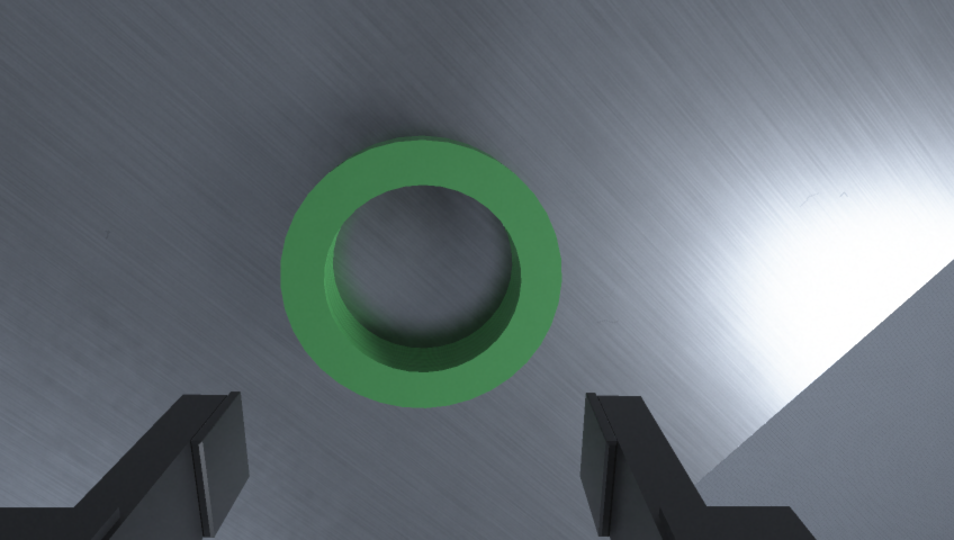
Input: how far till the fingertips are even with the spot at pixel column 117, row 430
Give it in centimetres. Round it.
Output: ~12 cm
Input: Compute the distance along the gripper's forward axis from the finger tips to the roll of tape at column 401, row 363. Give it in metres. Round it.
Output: ~0.11 m
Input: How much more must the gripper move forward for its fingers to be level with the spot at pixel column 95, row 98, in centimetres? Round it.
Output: ~12 cm
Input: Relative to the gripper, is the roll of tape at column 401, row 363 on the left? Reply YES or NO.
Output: YES
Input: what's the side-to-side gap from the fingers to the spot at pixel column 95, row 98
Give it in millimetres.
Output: left by 128 mm
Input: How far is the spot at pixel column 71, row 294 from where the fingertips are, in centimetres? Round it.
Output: ~19 cm
